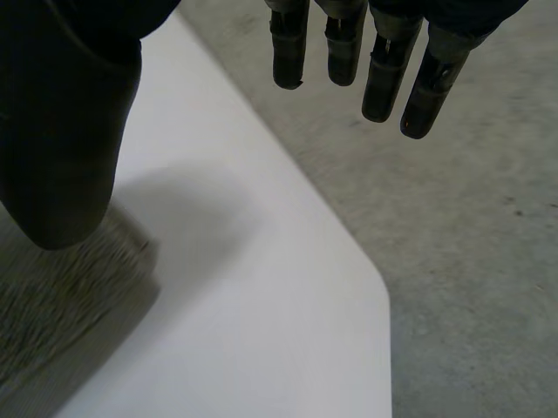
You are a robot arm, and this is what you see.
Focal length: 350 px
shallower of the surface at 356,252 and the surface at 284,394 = surface at 284,394
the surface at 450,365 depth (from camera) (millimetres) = 578
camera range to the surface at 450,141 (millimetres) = 454
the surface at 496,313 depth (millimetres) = 522
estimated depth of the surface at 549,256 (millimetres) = 471
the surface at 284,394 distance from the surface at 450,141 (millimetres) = 379
